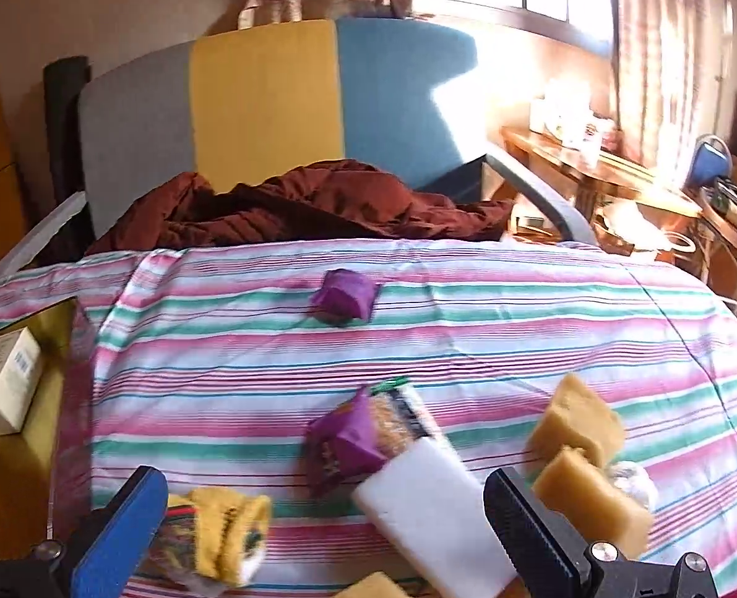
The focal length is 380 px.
camera proximity the spot at pixel (x=481, y=136) vs the spot at pixel (x=562, y=78):
spot at pixel (x=481, y=136)
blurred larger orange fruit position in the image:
not found
estimated depth of the spot at pixel (x=379, y=323) (centimetres):
35.2
pixel of the striped cloth:
(x=512, y=346)
